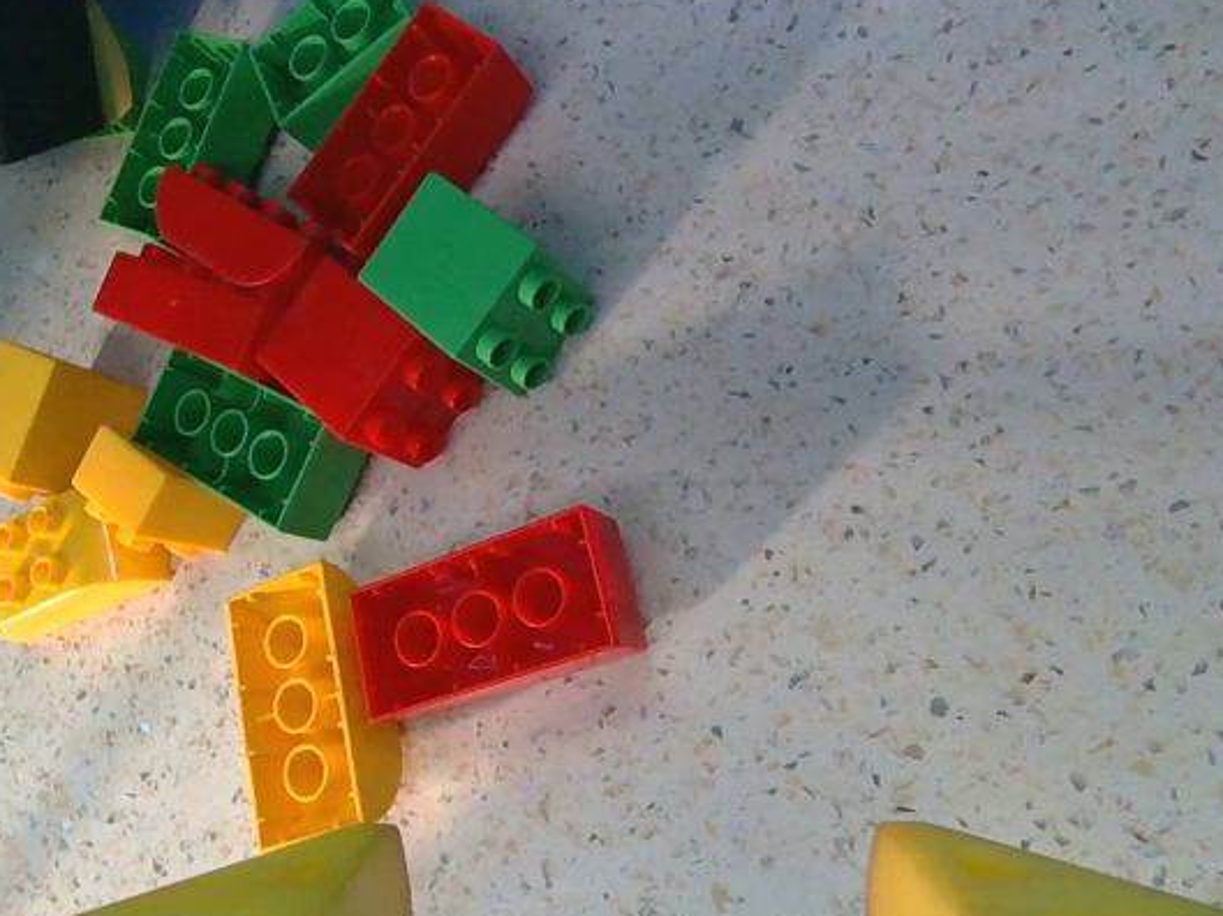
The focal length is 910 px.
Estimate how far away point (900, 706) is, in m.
0.18
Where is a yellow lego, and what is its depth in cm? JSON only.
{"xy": [35, 410], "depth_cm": 25.6}
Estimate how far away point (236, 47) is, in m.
0.26
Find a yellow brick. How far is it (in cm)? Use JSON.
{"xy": [324, 766], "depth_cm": 20.9}
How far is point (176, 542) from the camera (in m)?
0.25
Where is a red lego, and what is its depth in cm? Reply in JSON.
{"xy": [519, 607], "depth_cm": 19.7}
